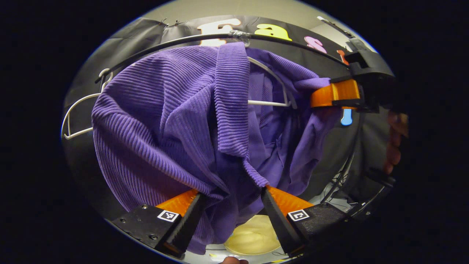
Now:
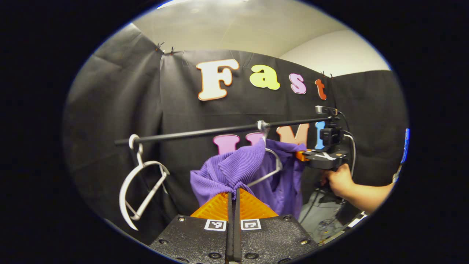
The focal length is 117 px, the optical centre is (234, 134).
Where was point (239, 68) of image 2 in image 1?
[242, 25]
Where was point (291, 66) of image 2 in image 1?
[307, 32]
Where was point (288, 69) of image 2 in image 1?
[303, 33]
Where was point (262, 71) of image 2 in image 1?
[269, 28]
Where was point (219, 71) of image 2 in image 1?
[219, 28]
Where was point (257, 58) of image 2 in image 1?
[264, 21]
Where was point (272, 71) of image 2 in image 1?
[281, 29]
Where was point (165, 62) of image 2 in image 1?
[168, 31]
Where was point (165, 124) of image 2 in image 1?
hidden
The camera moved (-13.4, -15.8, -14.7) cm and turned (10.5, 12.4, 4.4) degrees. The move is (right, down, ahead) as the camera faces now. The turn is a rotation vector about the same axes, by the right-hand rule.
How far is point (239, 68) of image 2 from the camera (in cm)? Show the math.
In image 1: (242, 25)
Lens distortion: too large to triangulate
Estimated depth ~ 65.8 cm
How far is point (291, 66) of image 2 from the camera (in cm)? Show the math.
In image 1: (307, 32)
Lens distortion: too large to triangulate
Estimated depth ~ 77.2 cm
